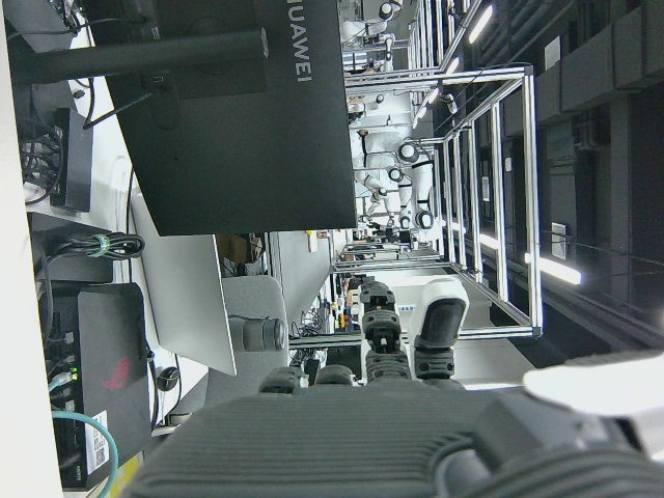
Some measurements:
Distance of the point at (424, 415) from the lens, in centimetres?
I'd say 9 centimetres.

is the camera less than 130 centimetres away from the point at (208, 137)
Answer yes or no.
yes

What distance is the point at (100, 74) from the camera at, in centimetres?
56 centimetres or so.

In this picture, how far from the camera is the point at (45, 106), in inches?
The depth is 26 inches.

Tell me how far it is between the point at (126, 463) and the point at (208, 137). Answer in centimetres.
Roughly 49 centimetres.

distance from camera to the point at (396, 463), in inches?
Depth: 3 inches.

